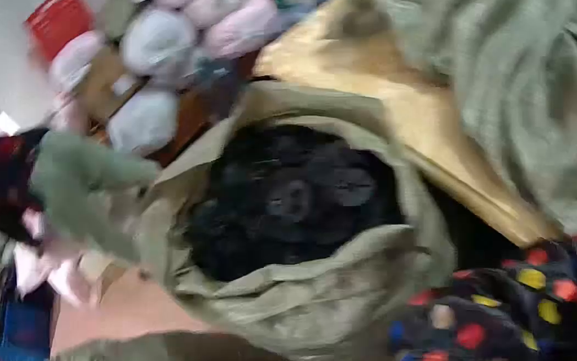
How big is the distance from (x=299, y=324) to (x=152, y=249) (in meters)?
0.290

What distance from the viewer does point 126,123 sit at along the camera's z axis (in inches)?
61.97

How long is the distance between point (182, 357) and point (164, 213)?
0.343 meters

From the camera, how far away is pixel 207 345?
728 mm

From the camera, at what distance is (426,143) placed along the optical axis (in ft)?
1.518

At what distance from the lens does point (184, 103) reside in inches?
66.43

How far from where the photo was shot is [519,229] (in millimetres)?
324

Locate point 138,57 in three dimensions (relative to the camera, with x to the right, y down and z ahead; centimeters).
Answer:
(-79.3, -60.3, 151.6)

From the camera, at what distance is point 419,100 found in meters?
0.504

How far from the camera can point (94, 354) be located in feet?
1.869

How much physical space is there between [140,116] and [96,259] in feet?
2.637

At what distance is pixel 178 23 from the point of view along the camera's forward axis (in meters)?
1.535

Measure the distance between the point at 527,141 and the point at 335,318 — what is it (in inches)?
12.74

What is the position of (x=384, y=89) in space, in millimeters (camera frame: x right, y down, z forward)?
(160, -160, 559)

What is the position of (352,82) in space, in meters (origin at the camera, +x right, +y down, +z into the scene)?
(0.112, -0.184, 0.611)

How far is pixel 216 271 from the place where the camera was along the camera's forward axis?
0.499 metres
